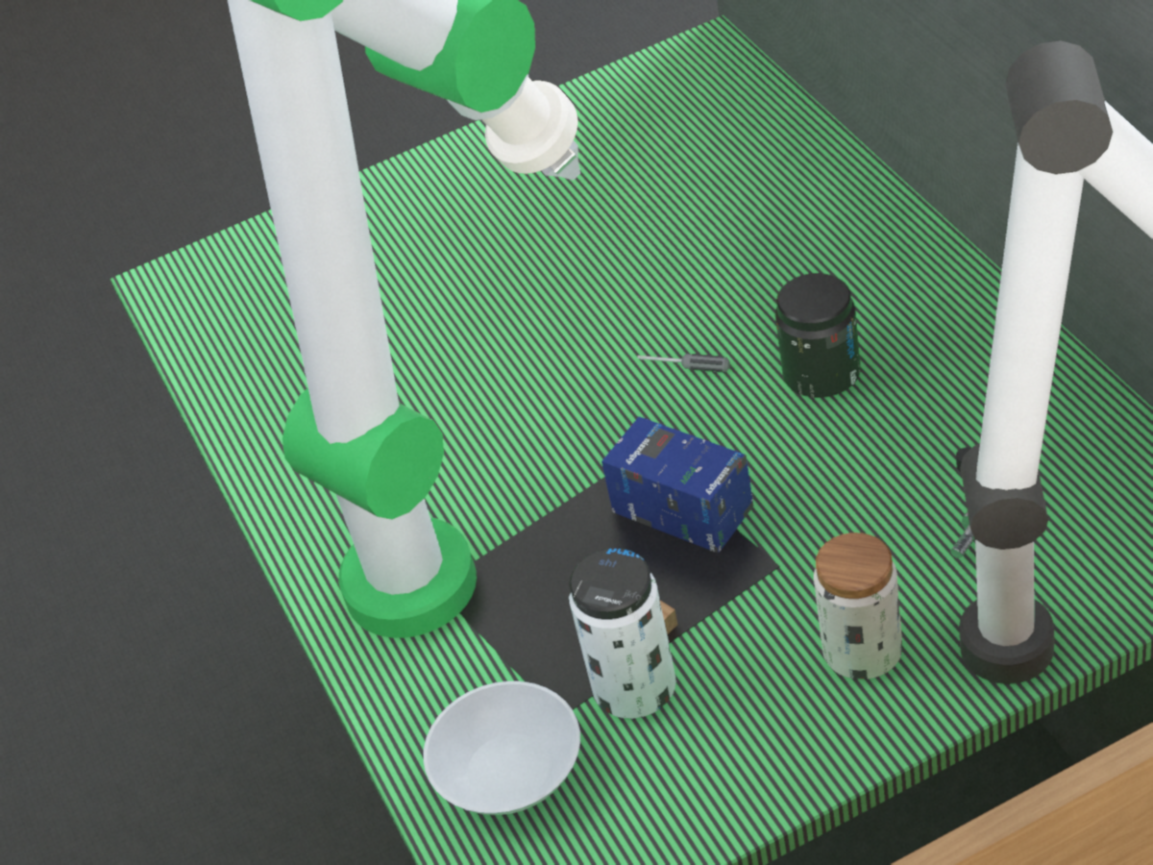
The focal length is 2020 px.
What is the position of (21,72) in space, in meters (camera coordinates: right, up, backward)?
(-1.089, 0.707, -3.974)

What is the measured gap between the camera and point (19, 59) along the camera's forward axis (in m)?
4.01

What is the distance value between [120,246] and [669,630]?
78.30 inches

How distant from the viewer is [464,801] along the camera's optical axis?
5.589ft

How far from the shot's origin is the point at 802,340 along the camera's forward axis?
193.4 cm

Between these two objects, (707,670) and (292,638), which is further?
(292,638)

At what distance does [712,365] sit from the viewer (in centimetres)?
203.2

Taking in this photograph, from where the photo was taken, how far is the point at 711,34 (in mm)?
2456

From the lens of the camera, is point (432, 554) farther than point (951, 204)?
No

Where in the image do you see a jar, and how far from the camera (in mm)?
(622, 632), 1666 mm

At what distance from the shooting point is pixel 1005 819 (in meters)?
1.21

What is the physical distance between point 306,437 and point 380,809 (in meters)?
0.98

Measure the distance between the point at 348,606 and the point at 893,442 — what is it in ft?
1.77

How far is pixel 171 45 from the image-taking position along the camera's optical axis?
3.95 m

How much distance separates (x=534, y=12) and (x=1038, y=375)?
2.50 metres

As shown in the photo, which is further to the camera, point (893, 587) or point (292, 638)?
point (292, 638)

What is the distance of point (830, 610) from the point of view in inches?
66.46

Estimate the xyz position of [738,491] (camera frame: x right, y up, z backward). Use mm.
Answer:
(149, -54, -1865)
